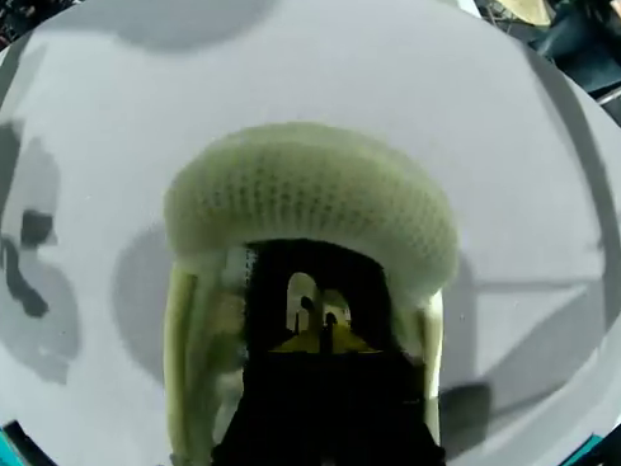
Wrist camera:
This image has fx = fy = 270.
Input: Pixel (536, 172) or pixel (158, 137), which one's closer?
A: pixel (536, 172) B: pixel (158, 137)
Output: B: pixel (158, 137)
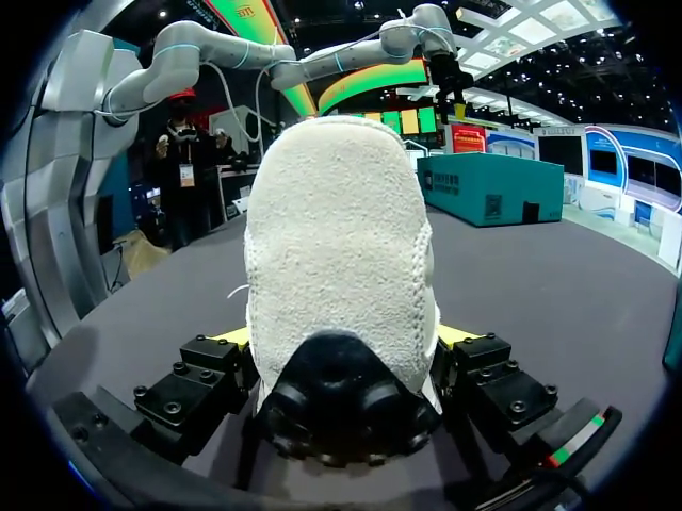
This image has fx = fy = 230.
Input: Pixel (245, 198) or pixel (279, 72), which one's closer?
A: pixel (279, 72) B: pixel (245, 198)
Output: A: pixel (279, 72)
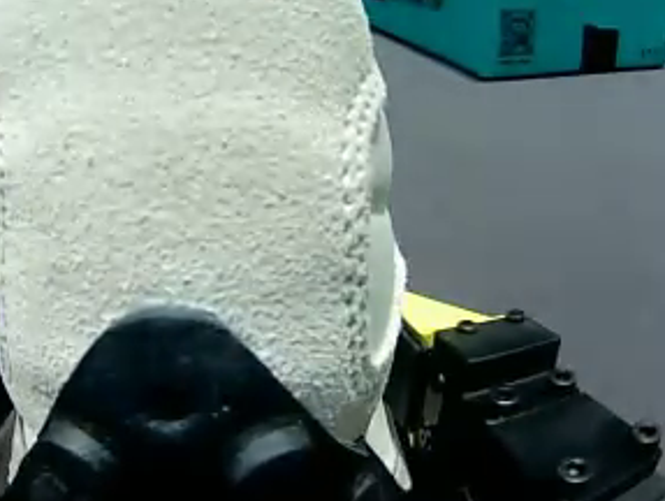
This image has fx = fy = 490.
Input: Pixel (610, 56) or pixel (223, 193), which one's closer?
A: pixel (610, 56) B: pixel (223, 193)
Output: B: pixel (223, 193)
